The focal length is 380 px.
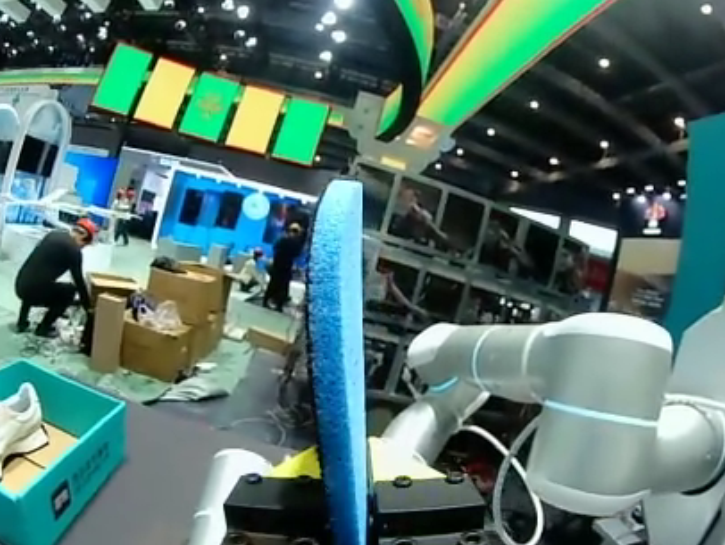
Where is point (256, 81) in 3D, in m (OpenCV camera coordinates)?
(-1.967, -3.573, 6.206)

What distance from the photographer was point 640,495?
0.774 ft

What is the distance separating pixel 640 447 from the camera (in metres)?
0.232

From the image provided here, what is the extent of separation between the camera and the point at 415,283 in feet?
7.558

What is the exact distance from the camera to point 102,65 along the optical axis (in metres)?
5.147

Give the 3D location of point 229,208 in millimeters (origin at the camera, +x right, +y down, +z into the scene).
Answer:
(-2281, -1129, 6179)

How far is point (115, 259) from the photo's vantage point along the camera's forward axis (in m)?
4.282

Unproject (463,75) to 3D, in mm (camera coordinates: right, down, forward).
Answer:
(1397, -2808, 4718)

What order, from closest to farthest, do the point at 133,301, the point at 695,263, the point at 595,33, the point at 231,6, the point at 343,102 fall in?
the point at 695,263 → the point at 133,301 → the point at 595,33 → the point at 231,6 → the point at 343,102

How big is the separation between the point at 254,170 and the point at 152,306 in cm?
434.8

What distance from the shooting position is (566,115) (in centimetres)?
549.2

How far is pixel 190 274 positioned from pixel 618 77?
590.2 centimetres

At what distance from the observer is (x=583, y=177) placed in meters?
6.499

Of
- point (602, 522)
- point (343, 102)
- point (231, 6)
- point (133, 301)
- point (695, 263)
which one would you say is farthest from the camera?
point (343, 102)

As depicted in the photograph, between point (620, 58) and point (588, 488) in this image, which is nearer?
point (588, 488)

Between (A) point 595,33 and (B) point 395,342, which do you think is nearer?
(B) point 395,342

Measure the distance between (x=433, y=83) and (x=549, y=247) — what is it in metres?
3.915

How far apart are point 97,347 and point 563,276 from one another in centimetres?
338.2

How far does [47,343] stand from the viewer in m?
2.218

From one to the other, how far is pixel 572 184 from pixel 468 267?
5731mm

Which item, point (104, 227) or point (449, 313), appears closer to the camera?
point (449, 313)

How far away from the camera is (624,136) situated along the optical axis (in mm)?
5128

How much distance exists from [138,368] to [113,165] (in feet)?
15.564
